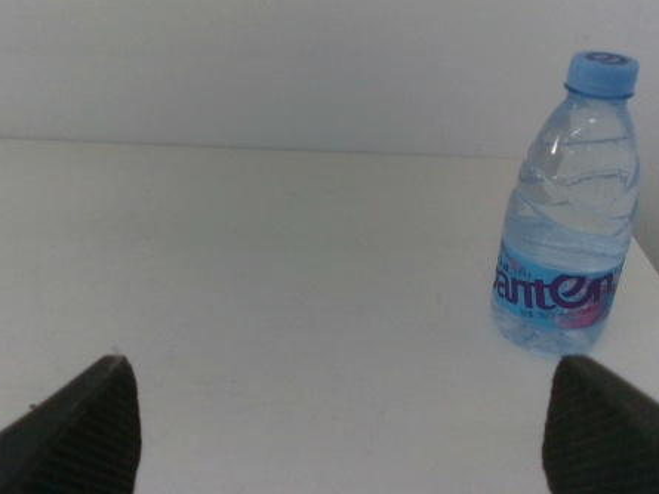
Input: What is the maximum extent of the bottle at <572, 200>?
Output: roughly 16.6 cm
